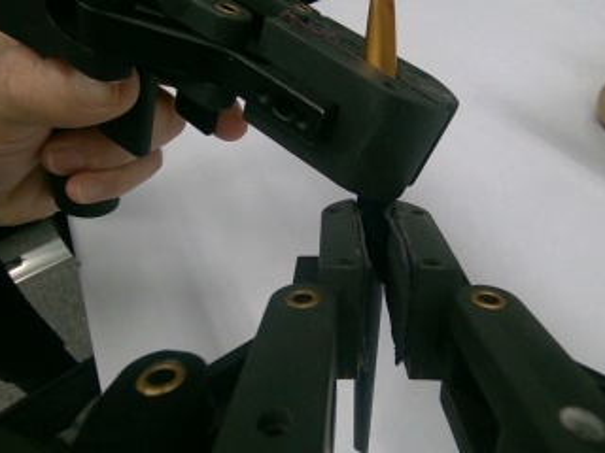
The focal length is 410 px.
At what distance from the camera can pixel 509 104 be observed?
0.881 feet

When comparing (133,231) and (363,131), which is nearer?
(363,131)

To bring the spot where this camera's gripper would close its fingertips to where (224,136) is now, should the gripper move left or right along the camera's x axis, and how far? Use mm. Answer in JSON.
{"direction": "left", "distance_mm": 47}

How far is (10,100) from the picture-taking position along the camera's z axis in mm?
117

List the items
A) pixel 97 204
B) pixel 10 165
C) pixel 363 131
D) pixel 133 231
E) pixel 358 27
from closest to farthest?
pixel 363 131
pixel 10 165
pixel 97 204
pixel 133 231
pixel 358 27

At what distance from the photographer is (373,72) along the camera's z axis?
0.273 feet

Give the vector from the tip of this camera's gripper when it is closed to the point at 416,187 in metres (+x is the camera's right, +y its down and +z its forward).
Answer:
(0.049, -0.030, 0.130)

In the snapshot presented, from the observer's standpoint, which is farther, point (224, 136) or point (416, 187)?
point (416, 187)

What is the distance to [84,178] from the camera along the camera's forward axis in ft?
0.503

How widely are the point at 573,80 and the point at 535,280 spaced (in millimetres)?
174

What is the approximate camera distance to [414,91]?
82 mm

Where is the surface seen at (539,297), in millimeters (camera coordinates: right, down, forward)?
(111, 33, 182)

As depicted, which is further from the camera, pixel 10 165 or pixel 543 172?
pixel 543 172

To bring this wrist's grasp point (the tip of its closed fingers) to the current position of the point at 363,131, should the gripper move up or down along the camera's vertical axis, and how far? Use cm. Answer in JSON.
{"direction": "up", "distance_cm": 2.6}

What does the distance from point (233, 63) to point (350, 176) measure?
0.114 feet

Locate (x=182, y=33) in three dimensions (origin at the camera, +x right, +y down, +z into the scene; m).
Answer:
(-0.025, -0.041, 0.090)

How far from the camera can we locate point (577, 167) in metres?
0.224

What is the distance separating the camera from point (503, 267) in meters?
0.195

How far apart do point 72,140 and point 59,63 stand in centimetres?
4.6

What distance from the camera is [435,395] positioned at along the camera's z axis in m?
0.167

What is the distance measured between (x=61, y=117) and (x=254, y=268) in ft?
0.427

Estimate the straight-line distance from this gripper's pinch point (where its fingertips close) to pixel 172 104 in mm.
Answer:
89

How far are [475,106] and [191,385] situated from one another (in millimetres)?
277

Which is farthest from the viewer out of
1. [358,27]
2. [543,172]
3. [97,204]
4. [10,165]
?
[358,27]

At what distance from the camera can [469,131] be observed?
0.261 metres

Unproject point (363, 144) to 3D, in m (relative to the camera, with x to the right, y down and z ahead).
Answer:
(0.013, -0.017, 0.083)

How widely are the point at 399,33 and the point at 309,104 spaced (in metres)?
0.321
